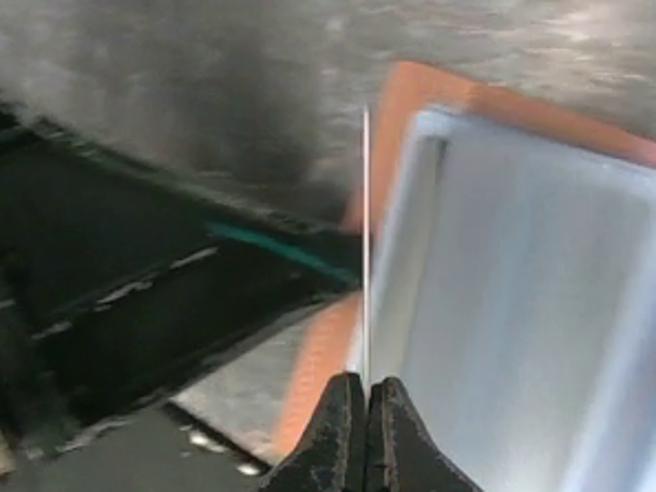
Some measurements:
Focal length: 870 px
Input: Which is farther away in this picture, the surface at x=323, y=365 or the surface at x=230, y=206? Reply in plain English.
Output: The surface at x=323, y=365, it's more distant.
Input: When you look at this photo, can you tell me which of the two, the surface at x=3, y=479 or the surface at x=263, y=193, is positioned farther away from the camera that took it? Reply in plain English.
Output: The more distant is the surface at x=263, y=193.
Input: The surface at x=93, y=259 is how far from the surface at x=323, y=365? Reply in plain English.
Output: Somewhere around 7.3 centimetres.
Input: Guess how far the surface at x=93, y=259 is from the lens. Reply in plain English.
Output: The surface at x=93, y=259 sits about 18.6 centimetres away.
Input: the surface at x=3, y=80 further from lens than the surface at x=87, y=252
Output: Yes
